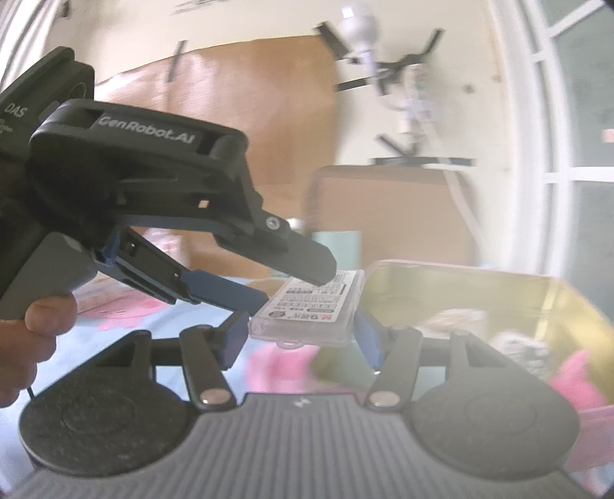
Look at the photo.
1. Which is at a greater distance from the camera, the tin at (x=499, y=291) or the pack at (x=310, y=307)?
the tin
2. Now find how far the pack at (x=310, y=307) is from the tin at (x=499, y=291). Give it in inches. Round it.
~14 in
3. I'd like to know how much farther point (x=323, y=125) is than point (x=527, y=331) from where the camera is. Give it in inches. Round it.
~9 in
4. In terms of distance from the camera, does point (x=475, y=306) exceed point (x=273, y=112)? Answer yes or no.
no
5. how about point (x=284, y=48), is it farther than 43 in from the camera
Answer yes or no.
no
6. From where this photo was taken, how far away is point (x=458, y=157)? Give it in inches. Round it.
~20 in
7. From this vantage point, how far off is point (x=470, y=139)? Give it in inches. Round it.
~20 in
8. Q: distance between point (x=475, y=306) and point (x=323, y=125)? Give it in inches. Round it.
~17 in
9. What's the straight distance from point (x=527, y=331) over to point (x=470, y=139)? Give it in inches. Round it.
~16 in
